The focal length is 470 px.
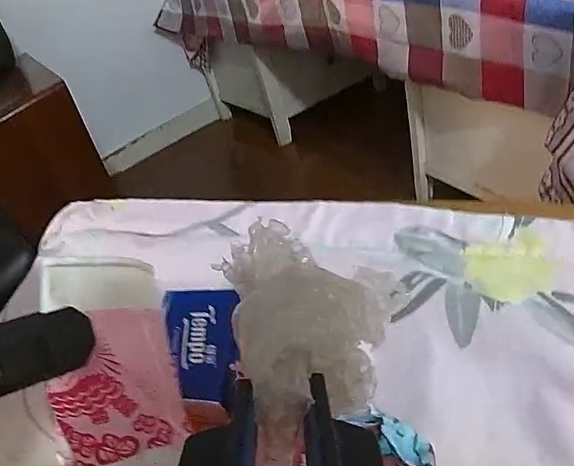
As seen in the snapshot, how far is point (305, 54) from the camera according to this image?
4.379 ft

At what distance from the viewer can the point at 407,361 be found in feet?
0.743

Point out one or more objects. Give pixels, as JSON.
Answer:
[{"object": "crumpled clear plastic wrapper", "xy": [303, 323]}]

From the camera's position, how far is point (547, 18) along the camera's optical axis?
0.533 m

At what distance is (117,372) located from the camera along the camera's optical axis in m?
0.138

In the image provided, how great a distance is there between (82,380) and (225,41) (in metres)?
1.379

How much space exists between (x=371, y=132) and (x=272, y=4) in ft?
1.703

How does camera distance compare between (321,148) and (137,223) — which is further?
(321,148)

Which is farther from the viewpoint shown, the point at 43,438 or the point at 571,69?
the point at 571,69

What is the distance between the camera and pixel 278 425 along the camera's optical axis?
119mm

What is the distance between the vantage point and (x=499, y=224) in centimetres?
27.5

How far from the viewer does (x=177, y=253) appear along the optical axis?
33.5 centimetres

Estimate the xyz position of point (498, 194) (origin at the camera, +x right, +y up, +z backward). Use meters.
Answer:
(0.417, 0.082, -0.867)

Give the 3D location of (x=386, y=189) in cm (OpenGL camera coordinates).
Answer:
(24.8, 11.0, -116.5)

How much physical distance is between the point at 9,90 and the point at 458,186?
3.040 feet

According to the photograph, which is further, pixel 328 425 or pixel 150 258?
pixel 150 258

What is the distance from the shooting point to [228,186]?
1334mm

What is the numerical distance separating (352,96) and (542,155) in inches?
37.87
